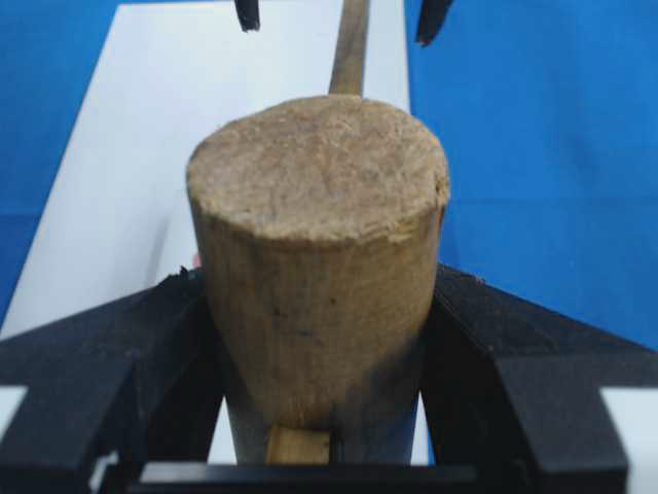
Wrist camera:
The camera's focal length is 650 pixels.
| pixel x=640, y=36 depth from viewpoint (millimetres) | 486 |
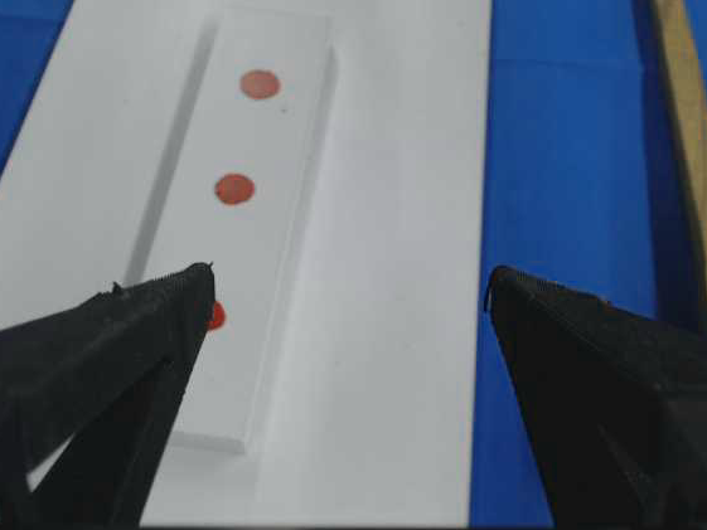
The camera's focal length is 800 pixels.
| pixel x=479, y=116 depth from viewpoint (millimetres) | 416 |
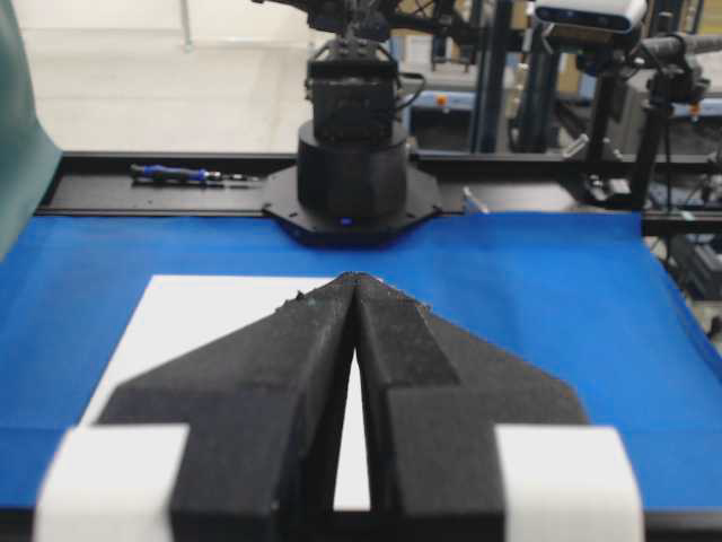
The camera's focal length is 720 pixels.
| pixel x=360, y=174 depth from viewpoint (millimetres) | 780 |
